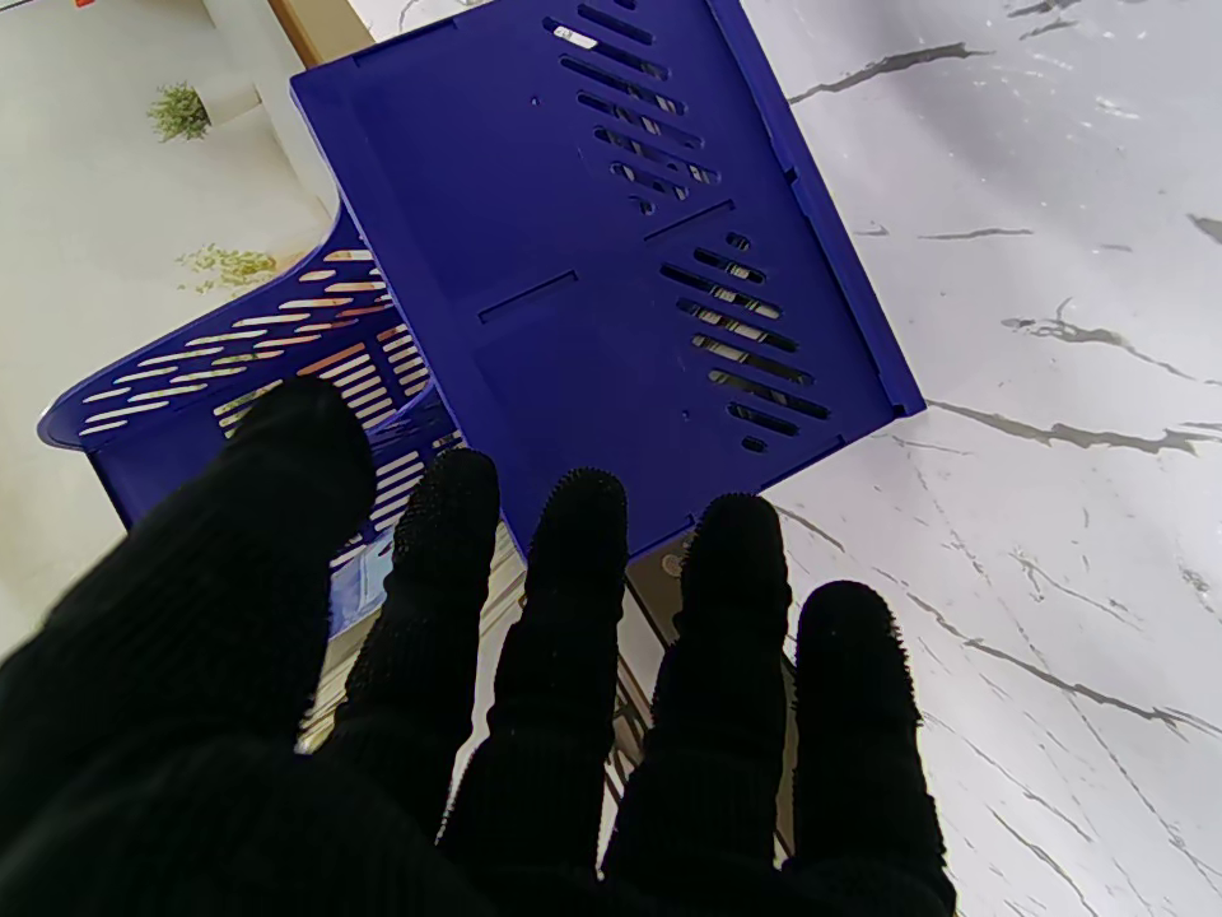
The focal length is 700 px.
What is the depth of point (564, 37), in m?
0.197
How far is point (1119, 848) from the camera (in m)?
0.214
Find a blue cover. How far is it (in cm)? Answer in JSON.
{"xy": [588, 205], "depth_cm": 19.6}
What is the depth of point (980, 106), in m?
0.149
